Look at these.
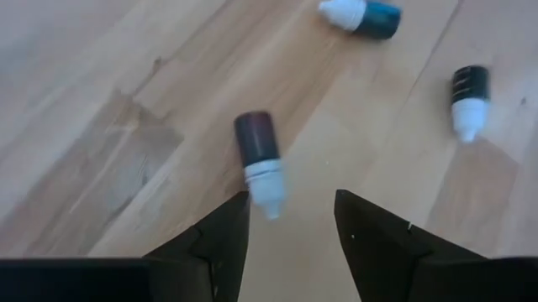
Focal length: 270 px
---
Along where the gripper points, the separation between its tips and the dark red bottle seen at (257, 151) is 2 centimetres.
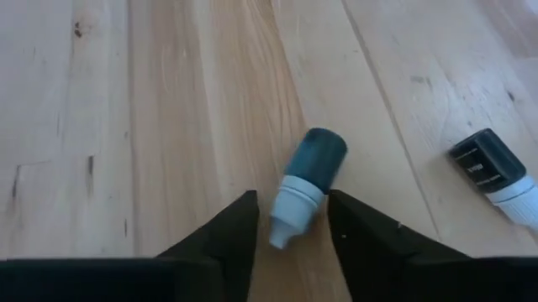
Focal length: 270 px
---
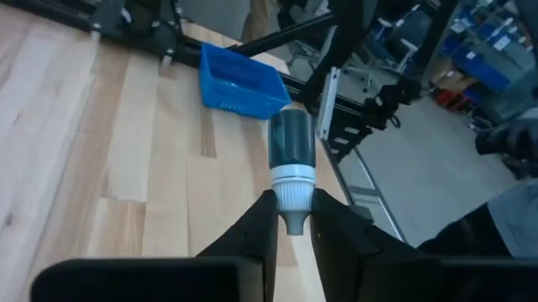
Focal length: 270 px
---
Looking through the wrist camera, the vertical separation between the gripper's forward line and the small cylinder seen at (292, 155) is 2 centimetres up.
